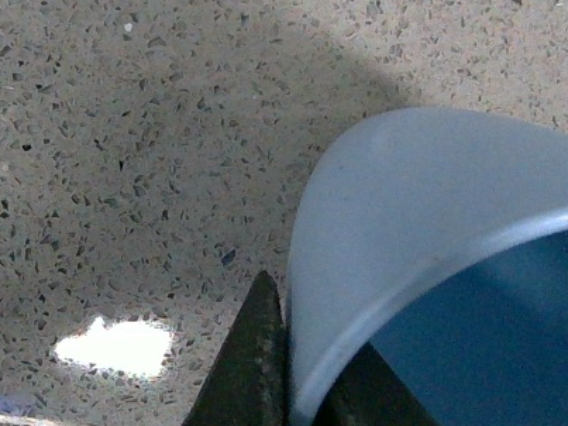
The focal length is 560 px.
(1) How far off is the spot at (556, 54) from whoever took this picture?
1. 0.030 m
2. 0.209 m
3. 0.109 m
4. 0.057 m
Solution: 2.
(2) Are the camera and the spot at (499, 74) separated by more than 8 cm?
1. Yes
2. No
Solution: 1.
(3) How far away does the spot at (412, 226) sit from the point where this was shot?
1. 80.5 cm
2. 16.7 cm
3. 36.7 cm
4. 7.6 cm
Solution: 4.
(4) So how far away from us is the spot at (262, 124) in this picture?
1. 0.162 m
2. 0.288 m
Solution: 1.
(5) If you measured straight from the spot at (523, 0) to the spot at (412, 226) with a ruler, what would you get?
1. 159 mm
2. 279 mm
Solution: 1.
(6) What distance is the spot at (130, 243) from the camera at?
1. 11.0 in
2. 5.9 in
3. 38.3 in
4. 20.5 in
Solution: 2.
